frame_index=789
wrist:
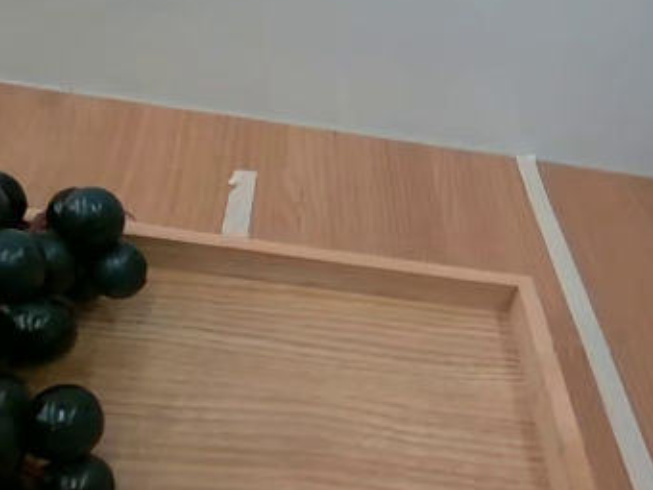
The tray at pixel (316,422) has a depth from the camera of 26 cm.
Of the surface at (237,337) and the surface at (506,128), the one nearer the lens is the surface at (237,337).
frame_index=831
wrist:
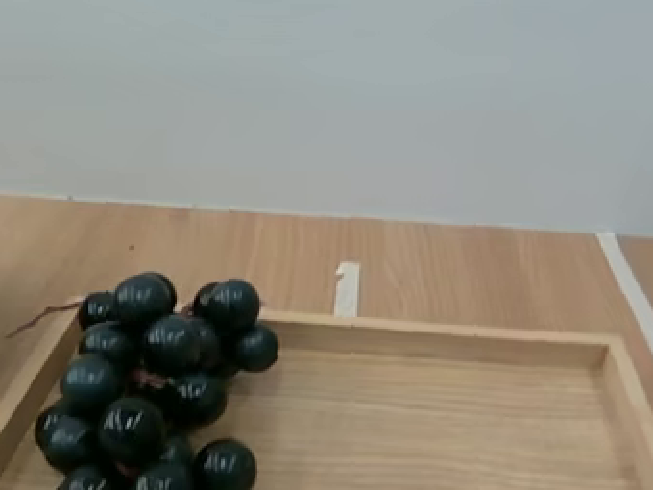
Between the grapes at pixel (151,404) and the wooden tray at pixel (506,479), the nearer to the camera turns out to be the grapes.
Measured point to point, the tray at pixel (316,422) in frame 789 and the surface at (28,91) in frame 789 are 28 cm apart.
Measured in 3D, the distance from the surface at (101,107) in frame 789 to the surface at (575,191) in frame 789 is 28 cm.
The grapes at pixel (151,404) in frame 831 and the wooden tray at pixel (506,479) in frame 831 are 14 cm apart.
